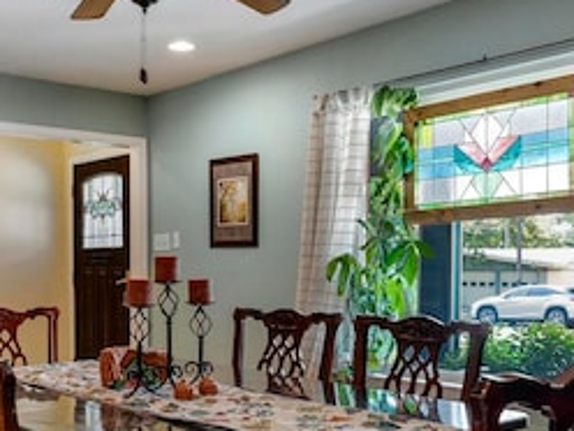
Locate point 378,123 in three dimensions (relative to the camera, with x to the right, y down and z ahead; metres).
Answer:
(0.48, -0.48, 4.35)

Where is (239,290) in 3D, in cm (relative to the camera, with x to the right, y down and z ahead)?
(-31, 49, 516)

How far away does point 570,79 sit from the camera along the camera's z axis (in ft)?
12.1

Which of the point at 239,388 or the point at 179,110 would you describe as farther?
the point at 179,110

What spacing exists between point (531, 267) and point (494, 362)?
500 millimetres

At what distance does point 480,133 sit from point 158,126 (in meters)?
2.65

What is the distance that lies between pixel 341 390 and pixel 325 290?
1.76m

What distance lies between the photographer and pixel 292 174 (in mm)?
4859

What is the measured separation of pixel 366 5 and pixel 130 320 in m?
3.09

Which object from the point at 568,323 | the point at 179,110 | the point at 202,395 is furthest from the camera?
the point at 179,110

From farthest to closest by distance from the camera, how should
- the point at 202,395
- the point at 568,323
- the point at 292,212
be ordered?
the point at 292,212, the point at 568,323, the point at 202,395

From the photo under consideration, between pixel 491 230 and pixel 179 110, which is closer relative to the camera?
pixel 491 230

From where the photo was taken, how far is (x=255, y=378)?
9.49 feet

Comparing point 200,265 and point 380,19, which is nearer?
point 380,19

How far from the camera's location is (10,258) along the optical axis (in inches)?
266

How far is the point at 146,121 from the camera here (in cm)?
595

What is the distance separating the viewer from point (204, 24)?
14.0 feet

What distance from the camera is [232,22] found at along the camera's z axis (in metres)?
4.23

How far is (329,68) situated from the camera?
4.65 meters

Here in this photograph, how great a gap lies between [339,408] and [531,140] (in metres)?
2.03

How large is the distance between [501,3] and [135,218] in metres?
3.12

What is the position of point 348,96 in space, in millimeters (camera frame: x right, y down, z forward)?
(321, -638, 4414)

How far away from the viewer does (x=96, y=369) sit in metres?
2.96
